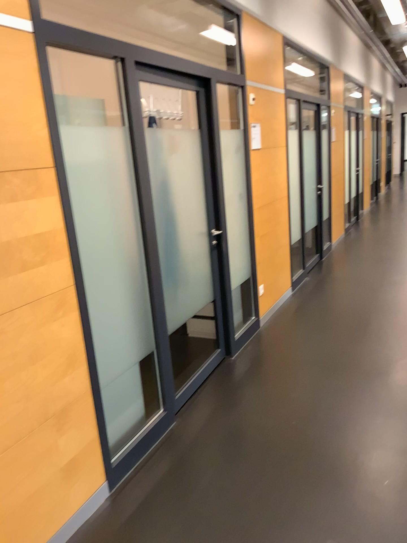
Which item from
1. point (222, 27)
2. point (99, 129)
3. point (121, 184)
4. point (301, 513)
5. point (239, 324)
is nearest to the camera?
point (301, 513)

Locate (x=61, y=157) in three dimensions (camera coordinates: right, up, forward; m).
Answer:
(-0.61, 0.47, 1.95)

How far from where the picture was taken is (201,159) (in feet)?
10.4

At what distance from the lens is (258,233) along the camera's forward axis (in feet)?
14.1

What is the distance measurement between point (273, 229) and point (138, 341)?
2199 millimetres

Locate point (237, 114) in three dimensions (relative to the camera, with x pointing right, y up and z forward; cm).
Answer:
(28, 122, 365)

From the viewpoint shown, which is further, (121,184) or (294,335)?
(294,335)

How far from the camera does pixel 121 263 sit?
2.39 metres

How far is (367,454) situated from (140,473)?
3.85ft

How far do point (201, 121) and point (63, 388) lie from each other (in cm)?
202

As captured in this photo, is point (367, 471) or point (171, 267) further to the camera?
point (171, 267)

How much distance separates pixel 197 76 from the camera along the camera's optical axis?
2906mm

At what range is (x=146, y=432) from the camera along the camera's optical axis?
8.42 ft

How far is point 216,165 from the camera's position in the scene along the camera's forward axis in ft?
10.8

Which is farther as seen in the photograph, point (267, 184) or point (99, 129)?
point (267, 184)

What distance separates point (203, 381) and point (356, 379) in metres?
1.04

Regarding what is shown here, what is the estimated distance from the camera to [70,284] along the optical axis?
6.42 feet

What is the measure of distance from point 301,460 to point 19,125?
2.04m

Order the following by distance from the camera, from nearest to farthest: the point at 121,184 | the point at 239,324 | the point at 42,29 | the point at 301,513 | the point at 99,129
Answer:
the point at 42,29
the point at 301,513
the point at 99,129
the point at 121,184
the point at 239,324

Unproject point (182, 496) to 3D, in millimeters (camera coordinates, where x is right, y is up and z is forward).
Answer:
(-96, -1099, 2146)

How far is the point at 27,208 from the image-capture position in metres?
1.73

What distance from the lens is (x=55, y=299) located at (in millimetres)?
1879

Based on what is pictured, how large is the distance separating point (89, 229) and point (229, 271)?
1.57m
